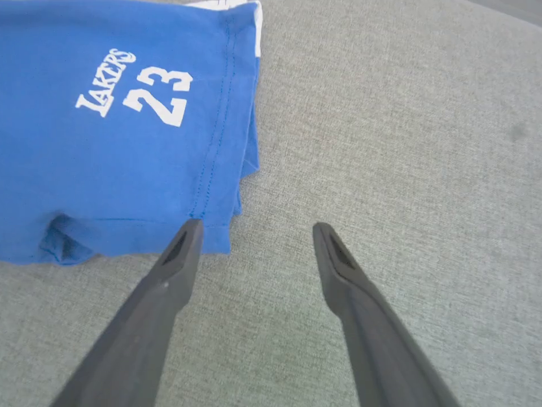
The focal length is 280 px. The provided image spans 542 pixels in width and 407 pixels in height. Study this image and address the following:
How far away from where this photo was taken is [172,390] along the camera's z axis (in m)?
0.123

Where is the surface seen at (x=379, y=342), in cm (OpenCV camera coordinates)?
(2.4, 3.1, 6.4)

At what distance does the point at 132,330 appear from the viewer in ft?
0.203

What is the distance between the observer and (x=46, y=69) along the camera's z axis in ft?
0.454

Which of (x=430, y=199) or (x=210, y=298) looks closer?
(x=210, y=298)

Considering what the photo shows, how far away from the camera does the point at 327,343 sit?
0.440ft

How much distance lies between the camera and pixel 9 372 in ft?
0.386

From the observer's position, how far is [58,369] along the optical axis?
120 millimetres

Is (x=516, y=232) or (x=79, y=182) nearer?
(x=79, y=182)

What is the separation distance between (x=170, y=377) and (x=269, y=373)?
0.149 feet

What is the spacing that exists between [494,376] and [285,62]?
20.4 centimetres

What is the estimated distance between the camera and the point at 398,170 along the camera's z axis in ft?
0.538

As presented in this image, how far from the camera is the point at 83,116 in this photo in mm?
131

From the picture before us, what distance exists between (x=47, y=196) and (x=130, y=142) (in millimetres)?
43

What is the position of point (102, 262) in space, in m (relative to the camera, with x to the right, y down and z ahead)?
(-0.084, 0.030, 0.132)

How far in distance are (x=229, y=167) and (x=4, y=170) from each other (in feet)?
0.334
